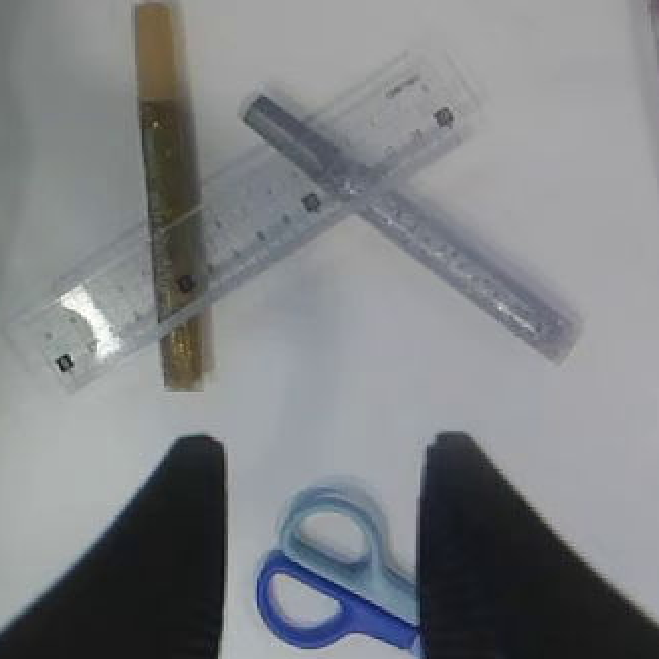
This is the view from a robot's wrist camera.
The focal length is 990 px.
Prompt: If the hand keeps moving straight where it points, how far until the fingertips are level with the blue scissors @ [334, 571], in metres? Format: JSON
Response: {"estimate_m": 0.171}

